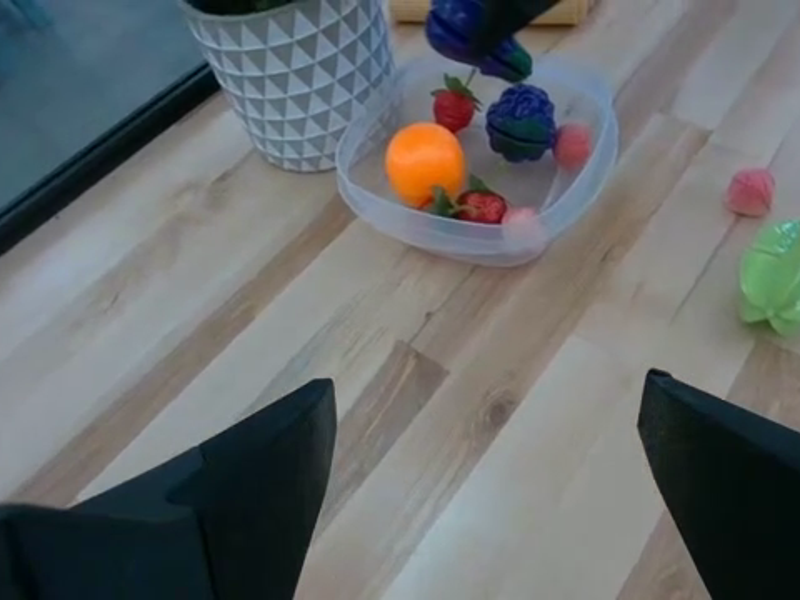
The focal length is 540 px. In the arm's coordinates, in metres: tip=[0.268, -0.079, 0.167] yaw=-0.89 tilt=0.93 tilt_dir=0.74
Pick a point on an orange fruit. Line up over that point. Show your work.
Orange fruit: pixel (425, 157)
Spot straight below the gripper: (486, 551)
Offset right in the image ≈ -0.026 m
Offset up in the image ≈ 0.224 m
Image right, in the arm's axes = (cos(yaw), sin(yaw)) = (cos(-0.89), sin(-0.89)) = (0.629, -0.777)
Image up, in the arm's axes = (-sin(yaw), cos(yaw)) = (0.777, 0.629)
Move = offset right * image right + offset up * image up = -0.026 * (0.629, -0.777) + 0.224 * (0.777, 0.629) = (0.158, 0.161) m
New position = tip + move = (0.268, -0.079) + (0.158, 0.161) = (0.426, 0.082) m
Distance to move = sqrt(0.158^2 + 0.161^2) = 0.226 m
Lined up before moving (within 0.02 m)? 0.226 >= 0.02, so no
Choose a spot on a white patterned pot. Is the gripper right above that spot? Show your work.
White patterned pot: pixel (300, 59)
Spot straight below the gripper: (486, 551)
Offset right in the image ≈ -0.102 m
Offset up in the image ≈ 0.279 m
Image right, in the arm's axes = (cos(yaw), sin(yaw)) = (cos(-0.89), sin(-0.89)) = (0.629, -0.777)
Image up, in the arm's axes = (-sin(yaw), cos(yaw)) = (0.777, 0.629)
Move = offset right * image right + offset up * image up = -0.102 * (0.629, -0.777) + 0.279 * (0.777, 0.629) = (0.153, 0.255) m
New position = tip + move = (0.268, -0.079) + (0.153, 0.255) = (0.421, 0.176) m
Distance to move = sqrt(0.153^2 + 0.255^2) = 0.297 m
Lined up (within 0.02 m)? 0.297 >= 0.02, so no
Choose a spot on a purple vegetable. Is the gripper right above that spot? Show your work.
Purple vegetable: pixel (452, 35)
Spot straight below the gripper: (486, 551)
Offset right in the image ≈ -0.004 m
Offset up in the image ≈ 0.244 m
Image right, in the arm's axes = (cos(yaw), sin(yaw)) = (cos(-0.89), sin(-0.89)) = (0.629, -0.777)
Image up, in the arm's axes = (-sin(yaw), cos(yaw)) = (0.777, 0.629)
Move = offset right * image right + offset up * image up = -0.004 * (0.629, -0.777) + 0.244 * (0.777, 0.629) = (0.187, 0.157) m
New position = tip + move = (0.268, -0.079) + (0.187, 0.157) = (0.455, 0.078) m
Distance to move = sqrt(0.187^2 + 0.157^2) = 0.244 m
Lined up (within 0.02 m)? 0.244 >= 0.02, so no
